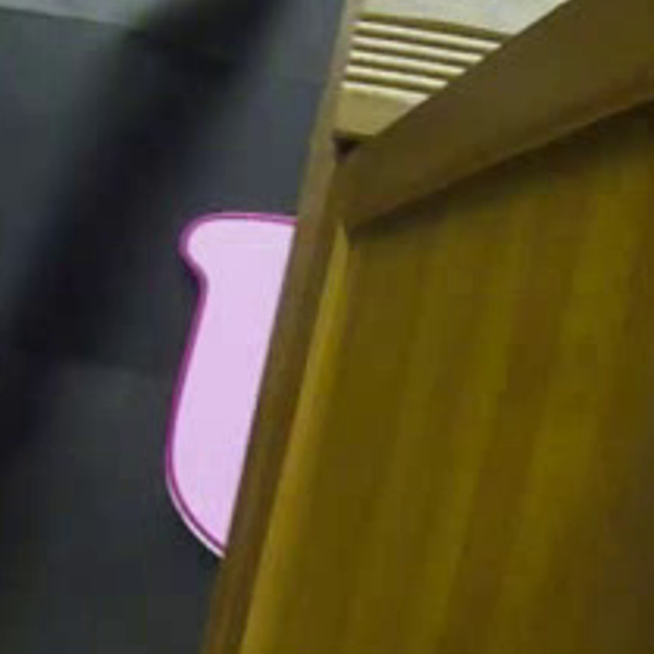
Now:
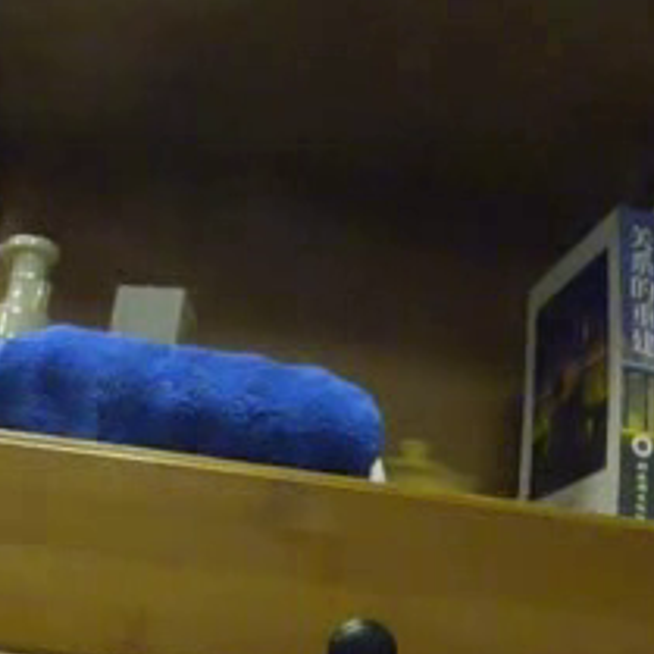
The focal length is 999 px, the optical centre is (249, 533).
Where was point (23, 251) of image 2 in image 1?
out of view
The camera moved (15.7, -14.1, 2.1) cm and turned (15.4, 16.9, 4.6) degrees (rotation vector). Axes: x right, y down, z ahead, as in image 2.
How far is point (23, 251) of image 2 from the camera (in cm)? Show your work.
Match in image 1: out of view, so can't triangulate
Estimated depth ~ 60.8 cm
